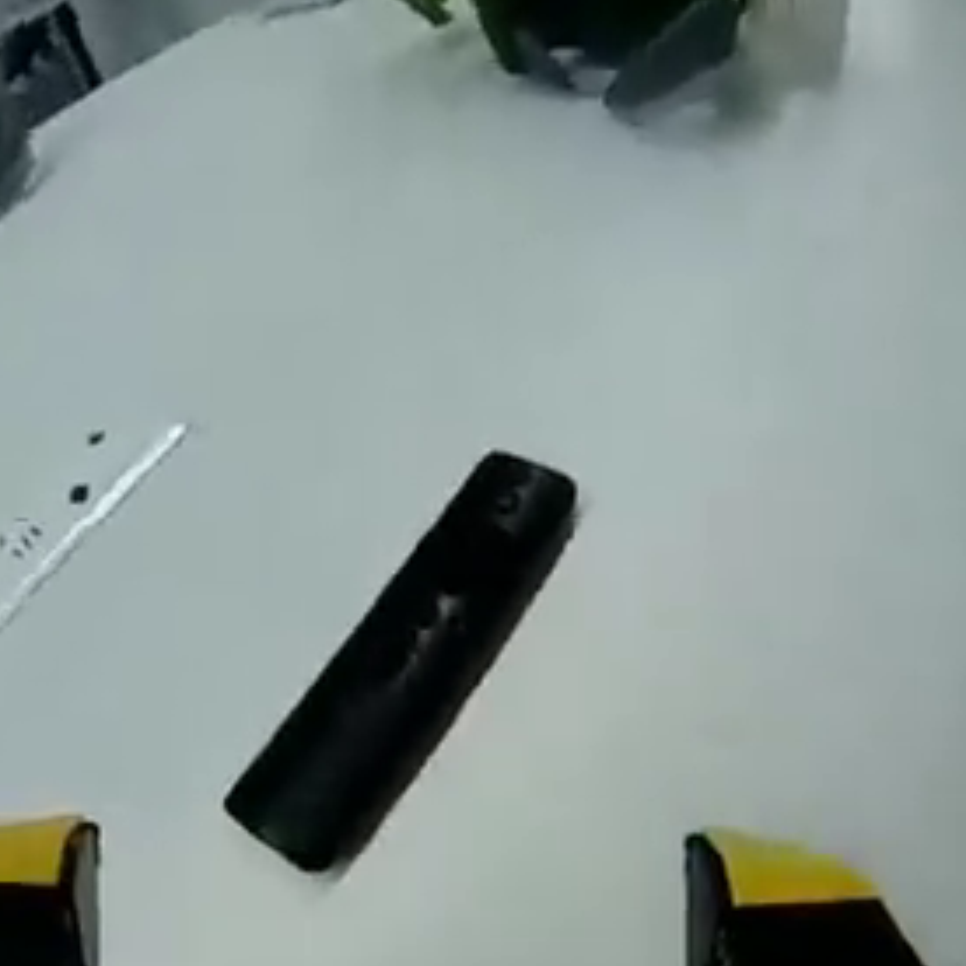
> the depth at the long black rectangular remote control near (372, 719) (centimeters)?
Depth: 21.5 centimeters.
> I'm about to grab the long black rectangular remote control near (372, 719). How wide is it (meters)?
0.040 meters or so.
